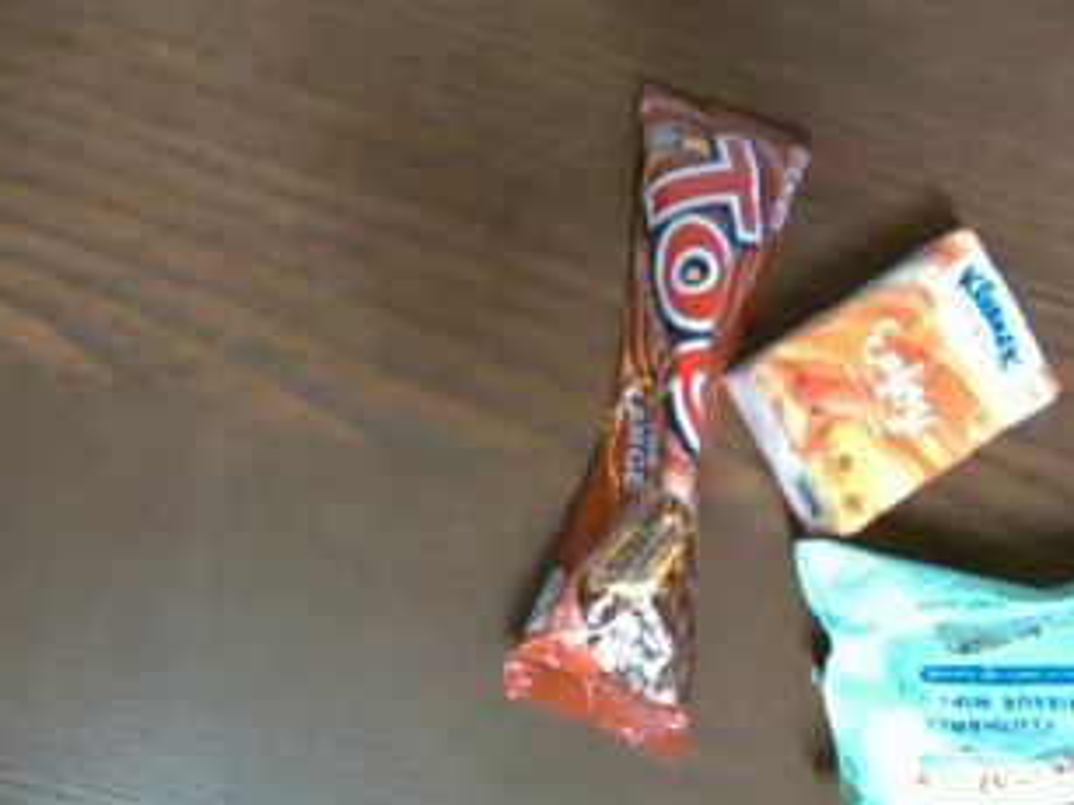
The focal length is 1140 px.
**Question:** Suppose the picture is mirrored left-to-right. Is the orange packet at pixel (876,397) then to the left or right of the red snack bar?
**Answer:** Left

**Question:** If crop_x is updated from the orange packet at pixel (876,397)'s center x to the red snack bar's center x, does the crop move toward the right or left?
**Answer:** Left

